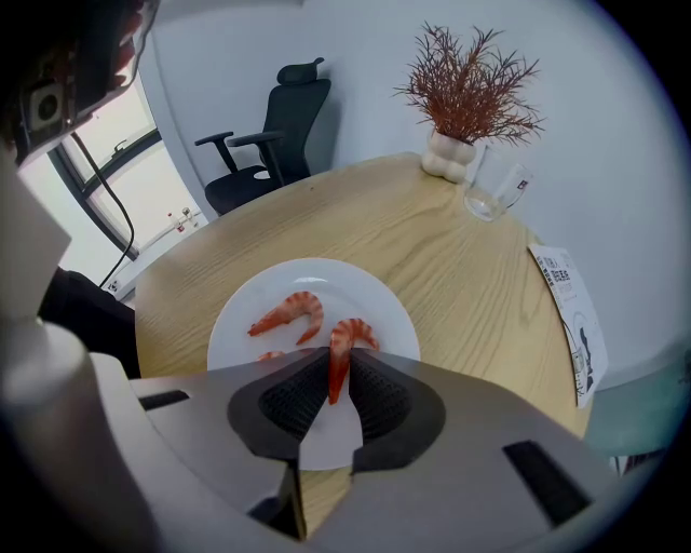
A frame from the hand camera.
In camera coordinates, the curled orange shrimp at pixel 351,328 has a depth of 12.2 centimetres.
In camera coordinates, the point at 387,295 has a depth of 13.1 centimetres.
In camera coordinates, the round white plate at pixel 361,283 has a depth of 13.7 centimetres.
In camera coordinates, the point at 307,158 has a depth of 129.2 centimetres.
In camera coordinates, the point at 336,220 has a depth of 19.0 centimetres.
